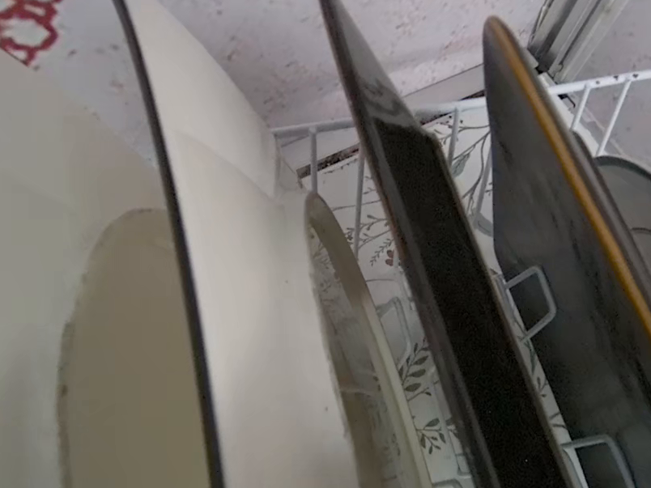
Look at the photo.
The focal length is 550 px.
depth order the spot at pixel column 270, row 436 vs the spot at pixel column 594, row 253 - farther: The spot at pixel column 594, row 253.
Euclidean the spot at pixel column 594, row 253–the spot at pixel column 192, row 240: 99 mm.
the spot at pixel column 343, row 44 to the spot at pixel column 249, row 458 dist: 98 mm.
